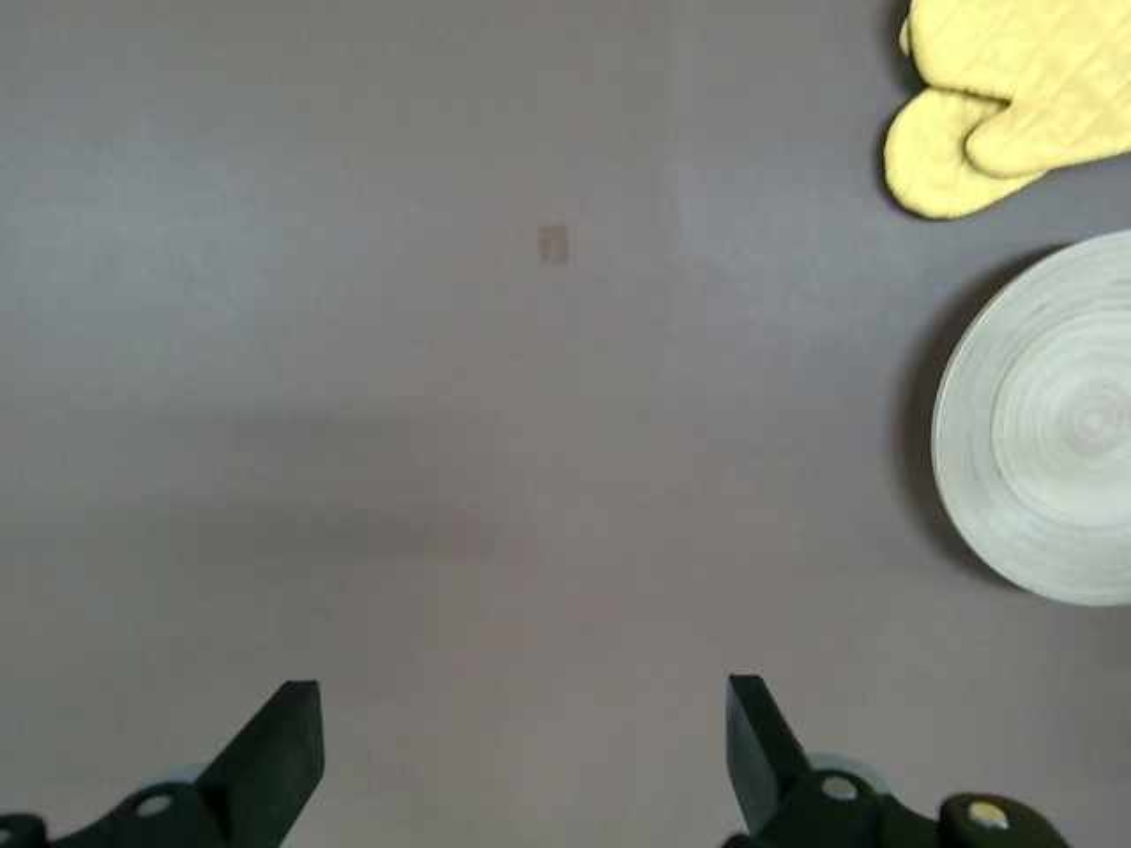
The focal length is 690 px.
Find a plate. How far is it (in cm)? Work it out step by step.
Position in the image: (1031, 431)
Endpoints: (1031, 267), (1031, 589)
Span in the image = 589 - 267 = 322 px
Real span ≈ 25.8 cm
Distance = focal length × real span / span in the image = 690 × 25.8 / 322 = 55.3 cm
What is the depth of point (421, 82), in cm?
53.4
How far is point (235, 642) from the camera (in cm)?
60.6
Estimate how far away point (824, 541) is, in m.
0.59
